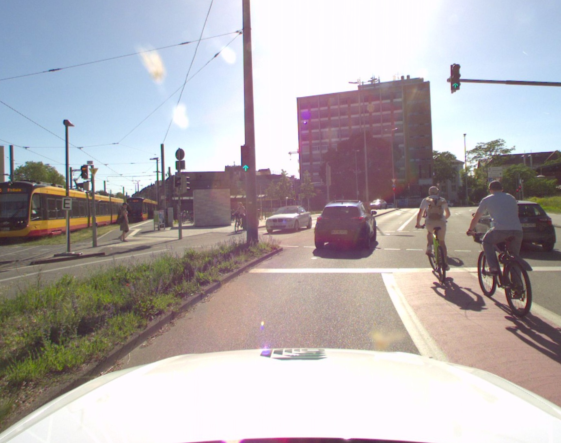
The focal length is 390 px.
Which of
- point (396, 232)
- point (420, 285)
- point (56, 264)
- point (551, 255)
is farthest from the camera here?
point (396, 232)

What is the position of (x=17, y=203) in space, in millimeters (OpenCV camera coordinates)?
(-15356, -1051, 23126)

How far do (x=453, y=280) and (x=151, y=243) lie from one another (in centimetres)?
1387

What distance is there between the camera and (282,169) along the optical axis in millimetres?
49832

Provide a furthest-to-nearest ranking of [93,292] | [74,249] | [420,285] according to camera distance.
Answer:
[74,249] → [420,285] → [93,292]

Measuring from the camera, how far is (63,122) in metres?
13.5

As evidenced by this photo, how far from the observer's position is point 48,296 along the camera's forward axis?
5631mm

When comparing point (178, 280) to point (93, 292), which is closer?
point (93, 292)

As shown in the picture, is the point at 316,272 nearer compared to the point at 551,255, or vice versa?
the point at 316,272

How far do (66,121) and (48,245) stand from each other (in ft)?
27.9

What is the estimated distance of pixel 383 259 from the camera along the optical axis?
1033 centimetres

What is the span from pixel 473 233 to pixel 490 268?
0.67 metres

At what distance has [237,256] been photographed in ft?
31.6

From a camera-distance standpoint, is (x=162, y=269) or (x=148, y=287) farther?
(x=162, y=269)

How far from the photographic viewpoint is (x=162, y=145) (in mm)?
34329

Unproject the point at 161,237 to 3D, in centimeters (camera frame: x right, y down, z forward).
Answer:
(-625, 82, 2073)

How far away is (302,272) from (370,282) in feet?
5.46

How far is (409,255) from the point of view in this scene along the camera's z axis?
1104 centimetres

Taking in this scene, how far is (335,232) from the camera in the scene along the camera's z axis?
12.3 meters

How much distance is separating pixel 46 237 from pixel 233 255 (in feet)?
63.8

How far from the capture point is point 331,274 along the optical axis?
842 centimetres

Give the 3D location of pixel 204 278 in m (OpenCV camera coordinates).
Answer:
(-1.41, 1.01, 7.30)

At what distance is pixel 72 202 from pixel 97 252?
198 cm
